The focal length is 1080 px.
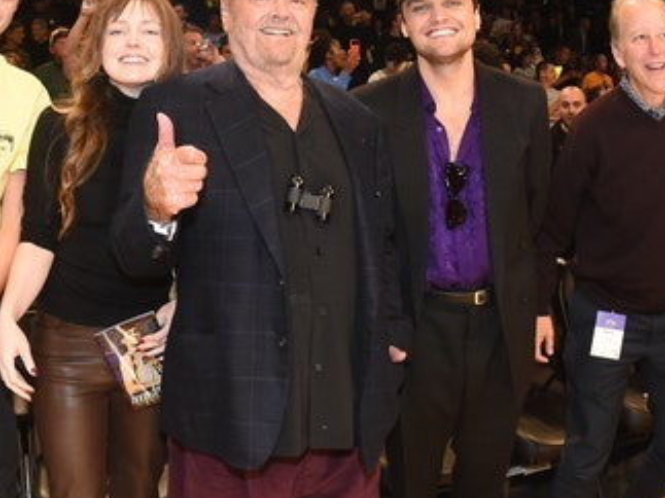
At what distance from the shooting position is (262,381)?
2263 millimetres

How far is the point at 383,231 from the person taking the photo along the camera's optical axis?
2.54m

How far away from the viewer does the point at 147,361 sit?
105 inches

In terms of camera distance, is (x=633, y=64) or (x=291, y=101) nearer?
(x=291, y=101)

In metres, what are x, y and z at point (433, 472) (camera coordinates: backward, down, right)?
(-3.14, 0.65, 0.29)

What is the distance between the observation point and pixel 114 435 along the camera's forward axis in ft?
9.18

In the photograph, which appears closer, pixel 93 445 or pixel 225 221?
pixel 225 221

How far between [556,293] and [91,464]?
2732 mm

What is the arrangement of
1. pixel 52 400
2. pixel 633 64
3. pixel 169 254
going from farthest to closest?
pixel 633 64 > pixel 52 400 > pixel 169 254

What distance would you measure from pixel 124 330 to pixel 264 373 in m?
0.57

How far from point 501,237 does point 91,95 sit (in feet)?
3.80

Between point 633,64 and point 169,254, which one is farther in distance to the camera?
point 633,64

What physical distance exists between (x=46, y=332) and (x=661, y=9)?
7.14 ft

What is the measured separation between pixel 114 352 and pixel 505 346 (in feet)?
3.56

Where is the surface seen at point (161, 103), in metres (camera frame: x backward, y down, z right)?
(-2.32, -0.31, -0.37)

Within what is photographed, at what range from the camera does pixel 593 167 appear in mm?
3476

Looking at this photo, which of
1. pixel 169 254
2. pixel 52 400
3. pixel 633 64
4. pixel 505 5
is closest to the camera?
pixel 169 254

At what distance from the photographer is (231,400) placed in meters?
2.27

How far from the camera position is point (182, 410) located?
7.75ft

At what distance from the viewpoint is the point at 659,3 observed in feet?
11.6

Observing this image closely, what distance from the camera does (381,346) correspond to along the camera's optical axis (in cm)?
247

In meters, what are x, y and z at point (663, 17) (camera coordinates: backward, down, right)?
(-3.49, -0.73, 1.05)

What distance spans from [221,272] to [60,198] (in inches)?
22.4
